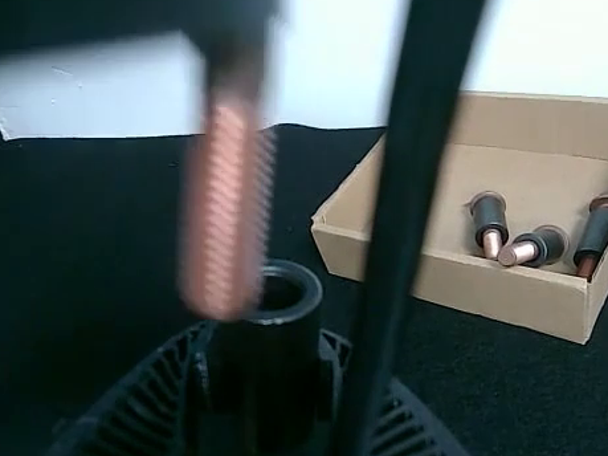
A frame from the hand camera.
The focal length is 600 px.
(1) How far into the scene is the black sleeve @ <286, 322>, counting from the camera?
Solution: 4.1 in or so.
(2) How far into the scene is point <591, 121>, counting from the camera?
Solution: 15.1 in or so.
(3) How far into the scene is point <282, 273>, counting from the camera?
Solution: 4.6 in or so.
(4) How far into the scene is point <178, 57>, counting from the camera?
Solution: 20.6 in or so.
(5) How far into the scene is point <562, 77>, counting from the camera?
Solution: 16.6 in or so.
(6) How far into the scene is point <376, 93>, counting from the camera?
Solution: 19.0 in or so.
